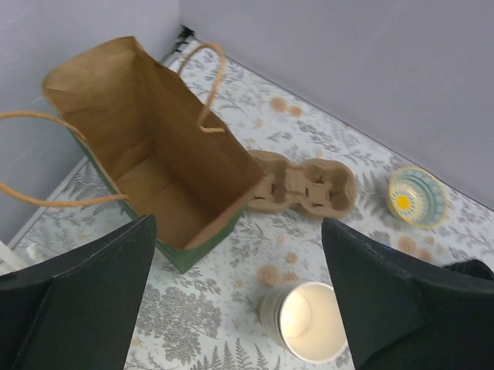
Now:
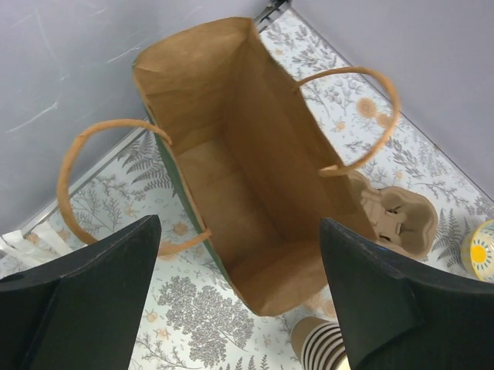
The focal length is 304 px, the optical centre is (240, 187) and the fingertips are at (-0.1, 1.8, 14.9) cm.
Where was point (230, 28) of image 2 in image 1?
[120, 47]
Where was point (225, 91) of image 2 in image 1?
[138, 106]
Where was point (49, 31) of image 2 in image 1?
out of view
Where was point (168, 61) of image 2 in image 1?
[74, 80]
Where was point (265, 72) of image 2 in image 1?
[159, 77]
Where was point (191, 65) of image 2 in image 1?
[96, 81]
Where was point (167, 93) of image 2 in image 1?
[83, 110]
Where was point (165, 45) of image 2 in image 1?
[67, 67]
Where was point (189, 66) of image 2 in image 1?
[94, 83]
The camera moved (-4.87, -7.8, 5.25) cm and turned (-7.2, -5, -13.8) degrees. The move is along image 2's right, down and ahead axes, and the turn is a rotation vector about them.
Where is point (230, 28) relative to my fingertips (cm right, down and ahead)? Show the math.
Same point in image 1: (120, 47)
Lens distortion: small
With the camera's turn undone = (120, 47) rotated by (7.2, 5, 13.8) degrees = (185, -21)
Shift in y = -21 - 28 = -49 px
Pixels from centre = -21 - 187 = -208 px
Depth = (focal length * move down - pixels from centre * move ahead) / shift = (304 * (-7.8) - (-208) * 5.25) / (-49) = (-2371.2 - (-1092)) / (-49) = -1279.2 / (-49) = 26.1 cm
Right of the camera ~ -0.9 cm
Down from the camera ~ -13.8 cm
From the fingertips = (right, down, depth) - fingertips = (-0.9, -13.8, 26.1) - (-0.1, 1.8, 14.9) = (-0.8, -15.6, 11.2) cm
Between the fingers? no
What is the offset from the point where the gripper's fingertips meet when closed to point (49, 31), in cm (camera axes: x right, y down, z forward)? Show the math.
Same point in image 1: out of view, so can't triangulate
Depth ~ 27.2 cm
Right of the camera ~ -17.4 cm
Down from the camera ~ -14.3 cm
From the fingertips = (right, down, depth) - fingertips = (-17.4, -14.3, 27.2) - (-0.1, 1.8, 14.9) = (-17.3, -16.1, 12.3) cm
Between the fingers? no
